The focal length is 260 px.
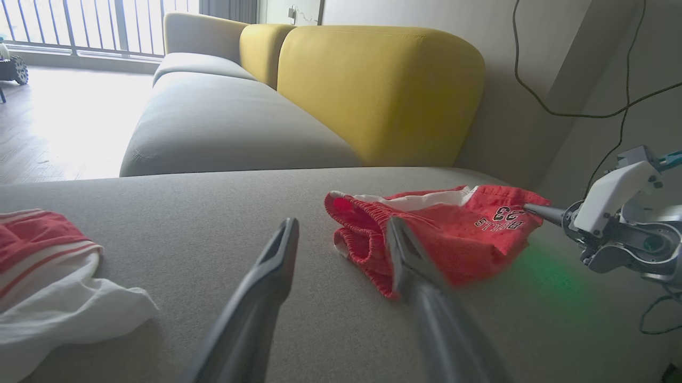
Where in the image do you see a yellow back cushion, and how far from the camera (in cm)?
[373, 90], 73.9 cm

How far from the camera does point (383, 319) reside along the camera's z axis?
222 mm

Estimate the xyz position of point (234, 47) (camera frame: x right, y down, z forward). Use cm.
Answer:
(-93.4, -122.3, 230.2)

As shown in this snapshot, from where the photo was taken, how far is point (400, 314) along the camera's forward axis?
22.9 cm

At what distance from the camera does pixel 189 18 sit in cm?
213.2

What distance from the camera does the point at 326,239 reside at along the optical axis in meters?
0.296

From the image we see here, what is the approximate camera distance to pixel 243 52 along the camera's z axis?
2170 millimetres

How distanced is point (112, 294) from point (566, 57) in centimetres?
89.6

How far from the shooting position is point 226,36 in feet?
7.392

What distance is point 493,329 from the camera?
0.781ft

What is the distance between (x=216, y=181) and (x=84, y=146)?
1.329m

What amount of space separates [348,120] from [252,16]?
118.83 inches

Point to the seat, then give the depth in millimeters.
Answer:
[185,263], 231 millimeters

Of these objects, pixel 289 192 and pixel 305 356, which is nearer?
pixel 305 356

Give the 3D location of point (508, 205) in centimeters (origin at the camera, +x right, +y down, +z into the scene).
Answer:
(22.9, 2.8, 34.8)

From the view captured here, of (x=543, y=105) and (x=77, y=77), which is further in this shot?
(x=77, y=77)

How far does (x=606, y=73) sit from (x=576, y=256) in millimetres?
569

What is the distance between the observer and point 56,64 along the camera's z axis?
2.454 metres

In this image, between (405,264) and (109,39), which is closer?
(405,264)
